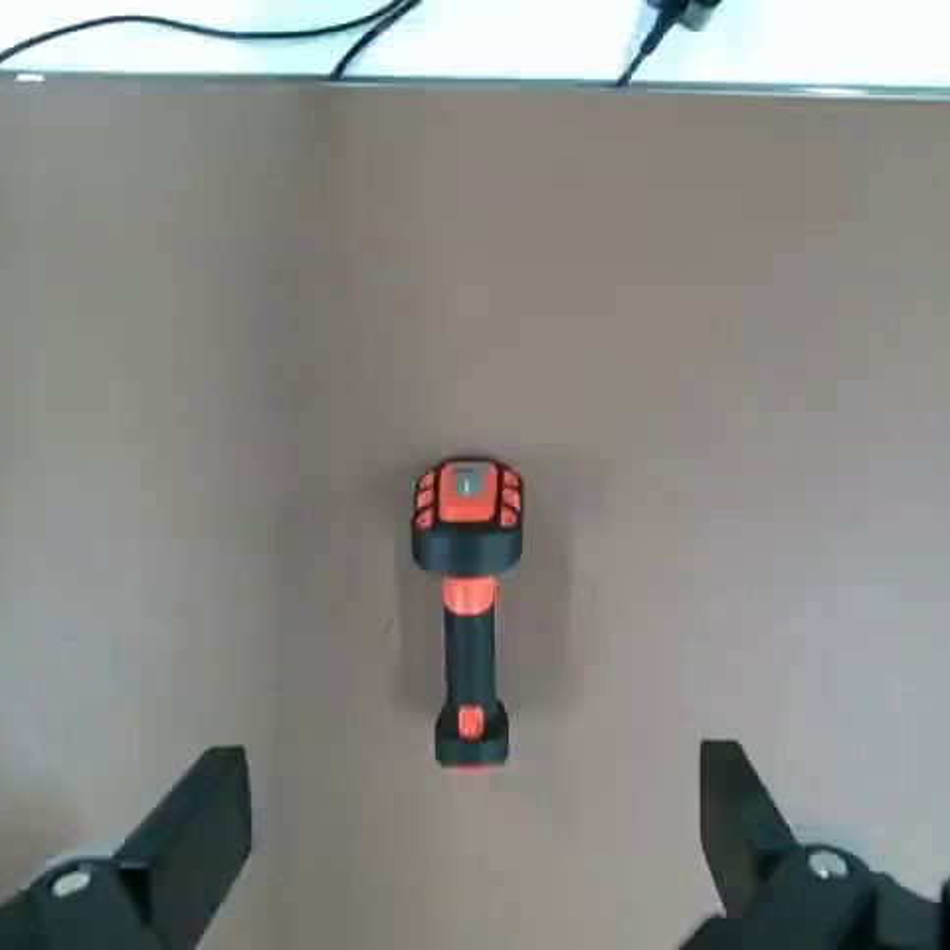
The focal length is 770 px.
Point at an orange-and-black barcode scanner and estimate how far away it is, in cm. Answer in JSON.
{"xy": [470, 499], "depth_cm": 47.1}
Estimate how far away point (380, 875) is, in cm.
54.4
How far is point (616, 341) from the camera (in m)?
0.53
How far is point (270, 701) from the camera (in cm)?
53.6
